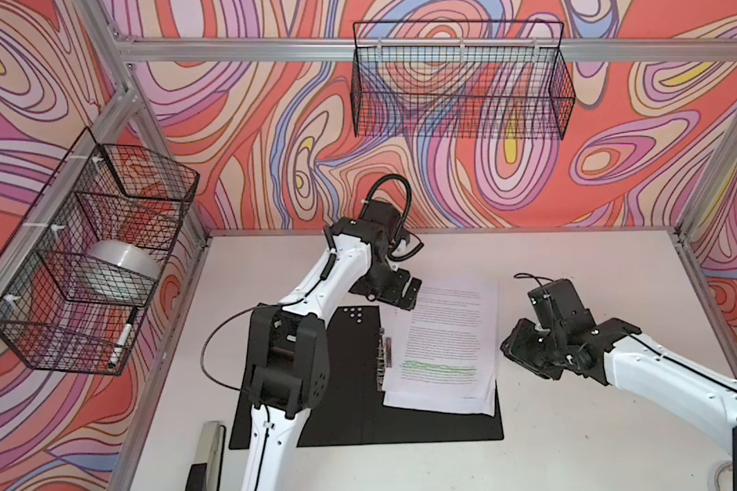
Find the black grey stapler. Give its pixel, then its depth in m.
(201, 486), 0.798 m
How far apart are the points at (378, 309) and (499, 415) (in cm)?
33.7
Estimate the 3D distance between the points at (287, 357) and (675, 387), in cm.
45.4
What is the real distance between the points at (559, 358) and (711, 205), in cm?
72.5
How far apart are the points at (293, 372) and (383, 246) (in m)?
0.272
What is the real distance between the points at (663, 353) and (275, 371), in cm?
46.6
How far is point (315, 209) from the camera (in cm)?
122.7
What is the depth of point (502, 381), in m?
0.979
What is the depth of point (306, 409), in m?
0.652
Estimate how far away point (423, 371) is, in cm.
99.0
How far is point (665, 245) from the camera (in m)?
1.242
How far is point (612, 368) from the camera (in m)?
0.619
